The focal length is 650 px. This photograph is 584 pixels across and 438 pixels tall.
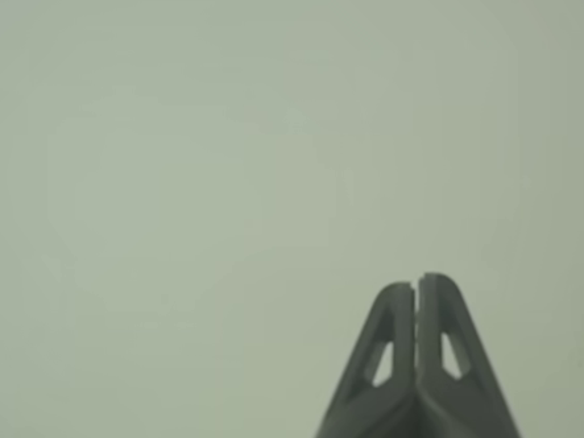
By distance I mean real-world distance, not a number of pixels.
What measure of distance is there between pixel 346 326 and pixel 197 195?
0.783 ft

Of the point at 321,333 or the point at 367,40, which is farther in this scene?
the point at 321,333

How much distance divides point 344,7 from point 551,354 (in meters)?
0.513

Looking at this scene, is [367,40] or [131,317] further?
[131,317]

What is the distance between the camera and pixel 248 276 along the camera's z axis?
765 mm

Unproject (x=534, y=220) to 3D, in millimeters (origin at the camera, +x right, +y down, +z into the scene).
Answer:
(278, 1, 718)

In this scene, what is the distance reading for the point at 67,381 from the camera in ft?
2.766

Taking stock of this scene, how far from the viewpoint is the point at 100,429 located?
2.888 ft

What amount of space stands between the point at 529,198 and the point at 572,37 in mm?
182

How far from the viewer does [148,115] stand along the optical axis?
0.679 metres

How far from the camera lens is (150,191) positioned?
719mm

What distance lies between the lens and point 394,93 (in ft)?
2.149

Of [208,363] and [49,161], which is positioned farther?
[208,363]

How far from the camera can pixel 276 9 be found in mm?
625

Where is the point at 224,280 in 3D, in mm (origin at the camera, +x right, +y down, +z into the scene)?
(-77, 70, 768)

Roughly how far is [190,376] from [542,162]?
1.641 ft

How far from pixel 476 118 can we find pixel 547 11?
0.126 m

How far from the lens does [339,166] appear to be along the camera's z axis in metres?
0.696

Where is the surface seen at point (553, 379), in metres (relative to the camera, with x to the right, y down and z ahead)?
(0.350, 0.218, 0.828)

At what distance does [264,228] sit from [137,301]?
17.5 centimetres

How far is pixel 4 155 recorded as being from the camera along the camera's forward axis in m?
0.705
